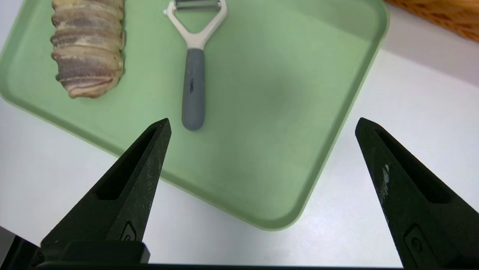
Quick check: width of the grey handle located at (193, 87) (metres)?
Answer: 0.021 metres
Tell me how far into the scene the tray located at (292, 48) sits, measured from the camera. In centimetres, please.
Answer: 26.2 centimetres
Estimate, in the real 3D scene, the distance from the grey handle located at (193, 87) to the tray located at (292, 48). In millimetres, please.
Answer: 114 millimetres
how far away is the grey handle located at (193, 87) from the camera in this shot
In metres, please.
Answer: 0.247 metres
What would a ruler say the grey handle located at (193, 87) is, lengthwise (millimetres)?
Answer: 86 millimetres
